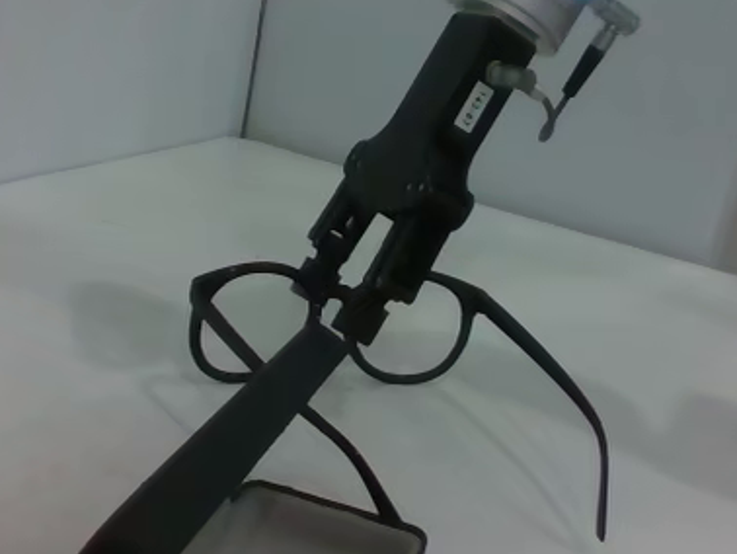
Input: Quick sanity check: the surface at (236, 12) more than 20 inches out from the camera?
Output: yes
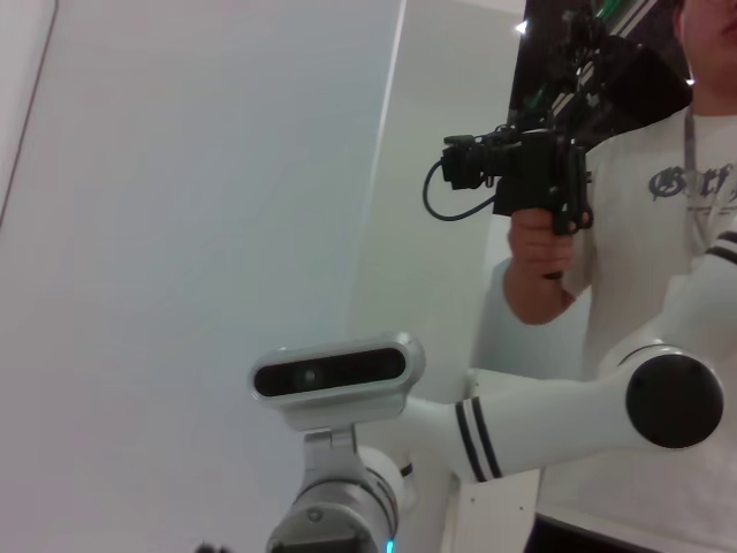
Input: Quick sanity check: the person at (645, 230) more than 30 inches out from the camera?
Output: yes
